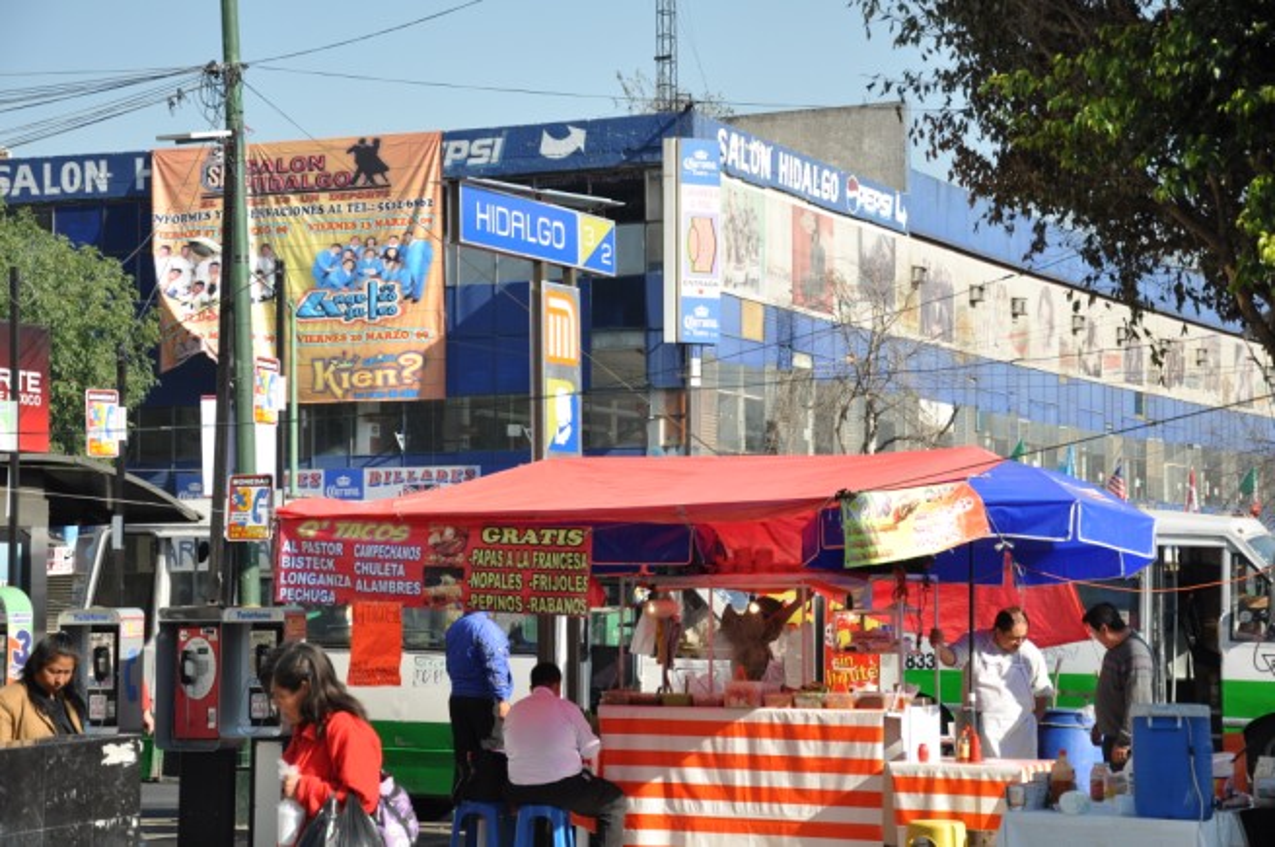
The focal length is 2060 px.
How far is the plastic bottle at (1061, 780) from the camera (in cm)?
1058.6
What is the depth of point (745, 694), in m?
12.906
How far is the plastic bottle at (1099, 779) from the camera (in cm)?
1053.9
